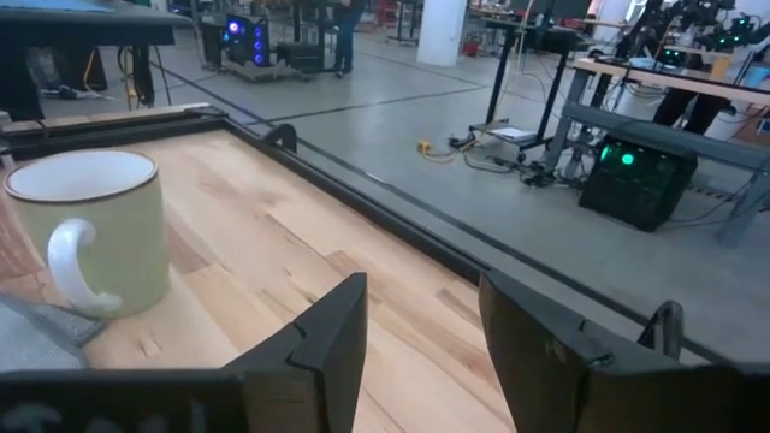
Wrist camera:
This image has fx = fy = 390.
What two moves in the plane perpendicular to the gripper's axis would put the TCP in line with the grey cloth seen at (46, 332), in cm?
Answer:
Left by 26.9 cm; down by 12.9 cm
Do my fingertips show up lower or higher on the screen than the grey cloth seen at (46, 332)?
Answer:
Higher
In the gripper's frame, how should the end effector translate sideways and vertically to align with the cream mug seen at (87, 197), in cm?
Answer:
Left by 21.5 cm; down by 2.4 cm
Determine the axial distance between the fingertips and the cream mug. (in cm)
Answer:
15.5 cm
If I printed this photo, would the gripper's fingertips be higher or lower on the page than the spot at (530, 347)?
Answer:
Higher
